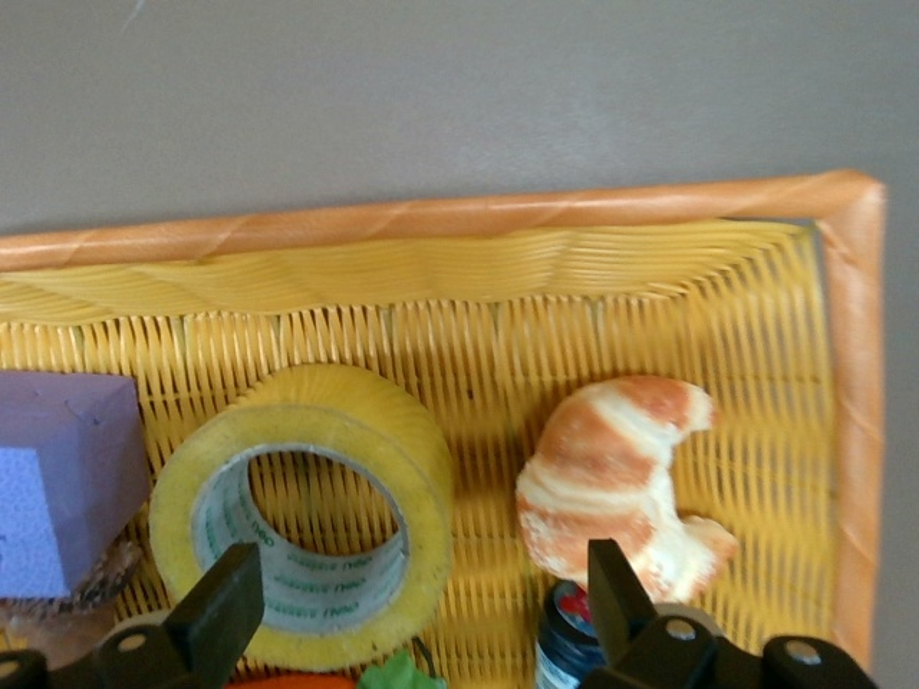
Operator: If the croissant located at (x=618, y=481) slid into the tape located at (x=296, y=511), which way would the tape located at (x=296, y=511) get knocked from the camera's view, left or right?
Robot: left
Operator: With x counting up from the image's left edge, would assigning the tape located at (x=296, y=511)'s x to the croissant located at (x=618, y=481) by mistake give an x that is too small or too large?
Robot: too small
